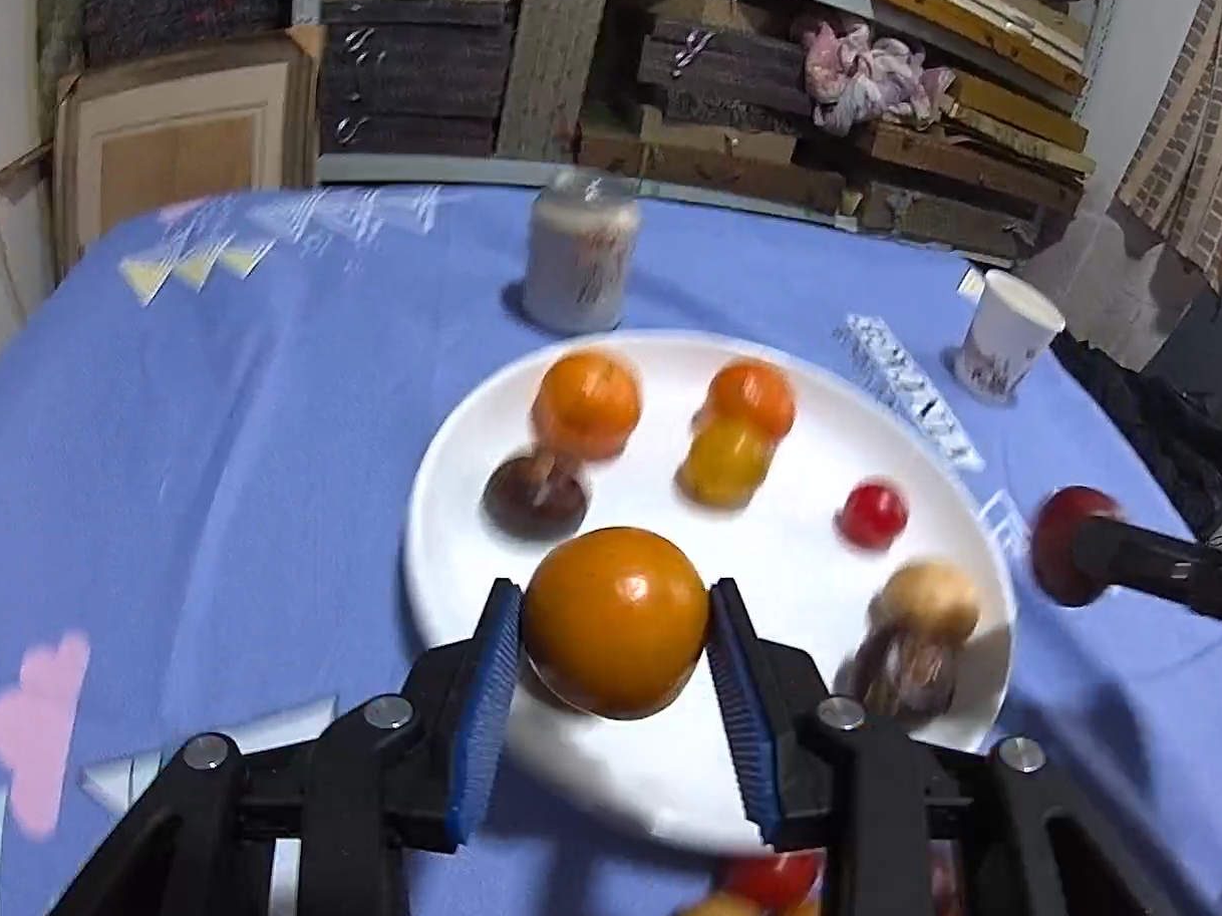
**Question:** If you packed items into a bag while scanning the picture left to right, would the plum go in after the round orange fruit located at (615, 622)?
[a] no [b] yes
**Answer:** b

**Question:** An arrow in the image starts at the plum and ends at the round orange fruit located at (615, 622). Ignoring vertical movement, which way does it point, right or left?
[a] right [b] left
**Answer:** b

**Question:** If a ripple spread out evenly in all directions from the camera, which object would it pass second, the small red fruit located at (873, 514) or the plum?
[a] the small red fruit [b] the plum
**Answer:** a

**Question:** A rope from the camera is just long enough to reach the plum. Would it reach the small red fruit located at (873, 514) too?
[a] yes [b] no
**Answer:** b

